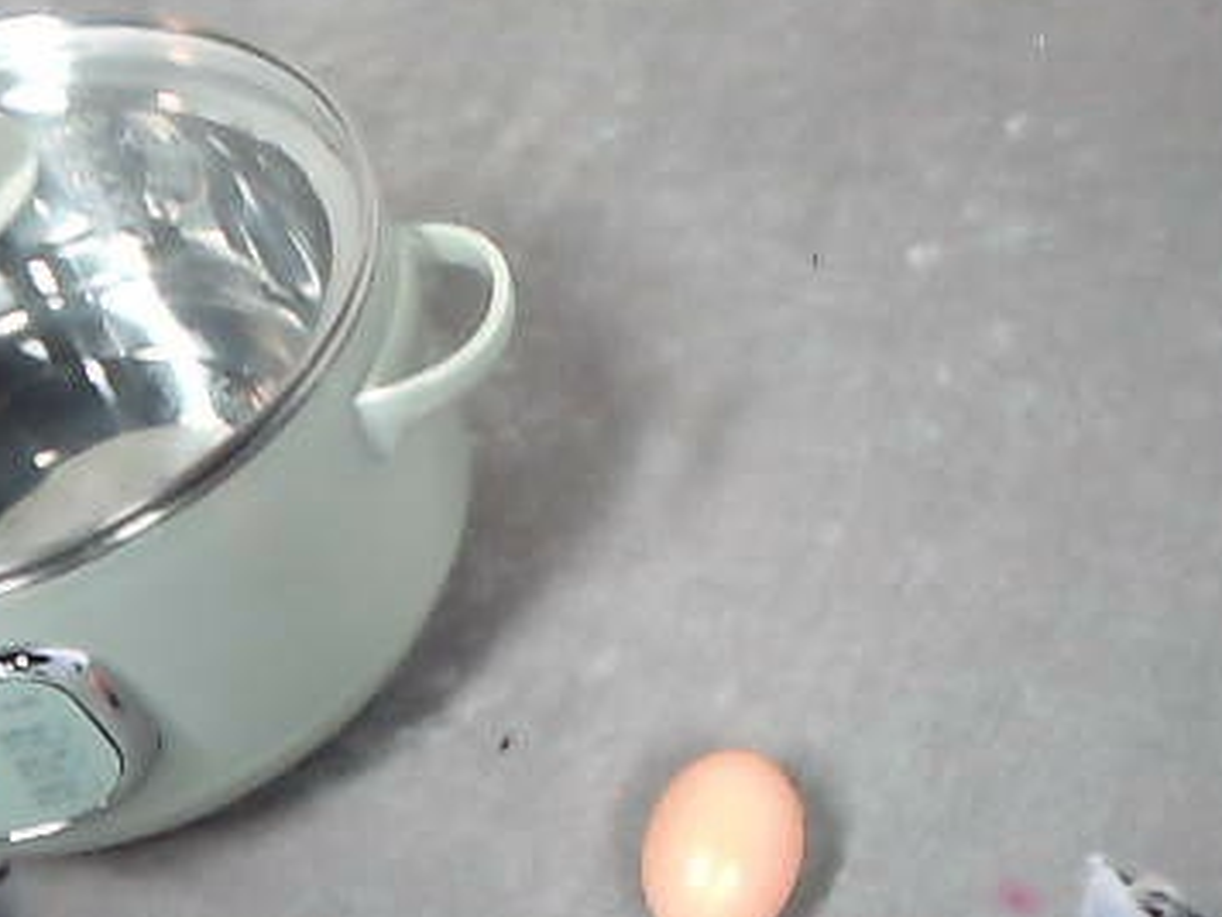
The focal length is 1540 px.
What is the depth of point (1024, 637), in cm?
47.7
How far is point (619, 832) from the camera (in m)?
0.458
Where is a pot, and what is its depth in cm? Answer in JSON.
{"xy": [269, 630], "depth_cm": 42.1}
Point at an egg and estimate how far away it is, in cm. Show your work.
Pixel: (722, 850)
Edge pixels: (643, 851), (808, 851)
Apparent span = 808 - 643 = 165 px
Actual span ≈ 4.5 cm
Distance = focal length × actual span / apparent span = 1540 × 4.5 / 165 = 42.0 cm
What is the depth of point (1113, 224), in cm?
57.7
